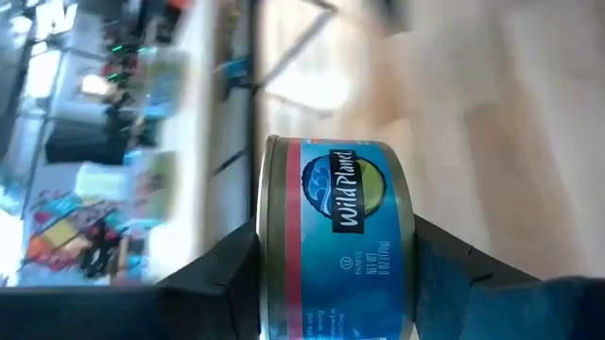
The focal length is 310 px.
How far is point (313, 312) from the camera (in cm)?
8.0
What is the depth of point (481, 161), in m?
0.20
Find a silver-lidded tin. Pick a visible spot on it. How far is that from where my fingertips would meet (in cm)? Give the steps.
Where the fingertips would meet: pixel (333, 226), depth ~ 11.0 cm
Silver-lidded tin: pixel (335, 215), depth ~ 8.2 cm
Forward = object depth - fingertip depth = 8.2 - 11.0 = -2.8 cm
Right of the fingertips ~ -0.2 cm
Down from the fingertips ~ -0.8 cm
Distance = sqrt(forward**2 + right**2 + down**2) = sqrt((-2.8)**2 + (-0.2)**2 + (-0.8)**2) = 2.9 cm
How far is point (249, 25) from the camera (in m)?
0.58
